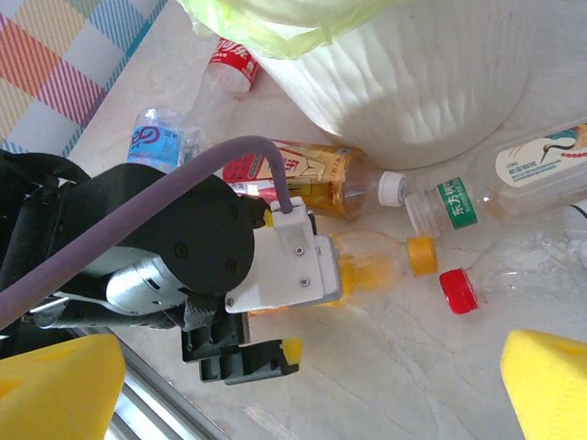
(1) Along the camera's left-right direction, which way would the red cap at column 456, row 285 have to move to get farther from the bird-label bottle at column 562, row 164: right or left?
a. right
b. left
Solution: b
(2) If the arm was aimed at the bird-label bottle at column 562, row 164 but stopped at the red cap at column 456, row 285, on which side of its target did it miss, left or right?
a. right
b. left
Solution: b
(3) To drag a selection box from the center of the red cap at column 456, row 285 to the center of the bird-label bottle at column 562, row 164 in top-origin pixel coordinates, would the y displacement be negative or positive?
a. negative
b. positive
Solution: a
